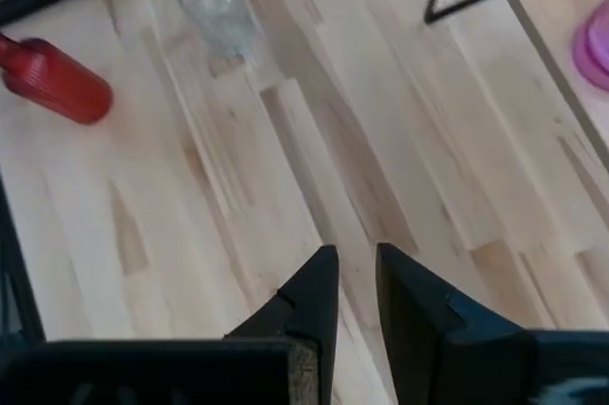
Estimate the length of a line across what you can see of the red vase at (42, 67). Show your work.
Actual span: about 5.6 cm
Endpoints: (27, 99), (53, 46)
Span in pixels = sqrt((53 - 27)^2 + (99 - 46)^2) = 59 px
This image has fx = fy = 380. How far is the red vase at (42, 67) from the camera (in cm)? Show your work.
Depth = focal length * actual span / span in pixels = 380 * 5.6 / 59 = 36.1 cm
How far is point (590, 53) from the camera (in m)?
0.242
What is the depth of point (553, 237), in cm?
37.7
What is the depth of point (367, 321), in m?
0.381
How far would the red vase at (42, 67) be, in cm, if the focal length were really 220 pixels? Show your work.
Depth = focal length * actual span / span in pixels = 220 * 5.6 / 59 = 20.9 cm
